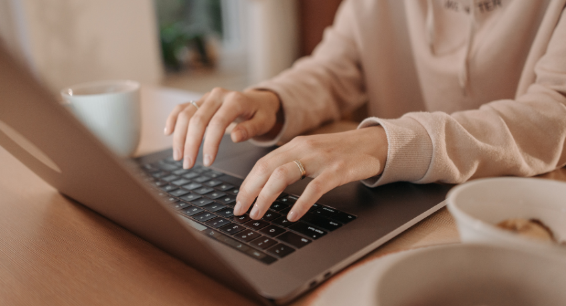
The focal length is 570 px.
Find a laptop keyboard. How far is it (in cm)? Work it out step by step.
Location: (232, 229)
Endpoints: (142, 167), (319, 237)
Apparent size = √((319 − 142)² + (237 − 167)²) = 190 px
True size ≈ 18.2 cm
Depth = focal length × true size / apparent size = 570 × 18.2 / 190 = 54.6 cm
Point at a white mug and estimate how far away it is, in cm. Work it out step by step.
Location: (108, 112)
Endpoints: (77, 84), (138, 141)
Apparent size = √((138 − 77)² + (141 − 84)²) = 83 px
True size ≈ 11.2 cm
Depth = focal length × true size / apparent size = 570 × 11.2 / 83 = 76.9 cm
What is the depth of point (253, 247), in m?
0.483
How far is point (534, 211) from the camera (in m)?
0.403
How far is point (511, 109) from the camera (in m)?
0.662
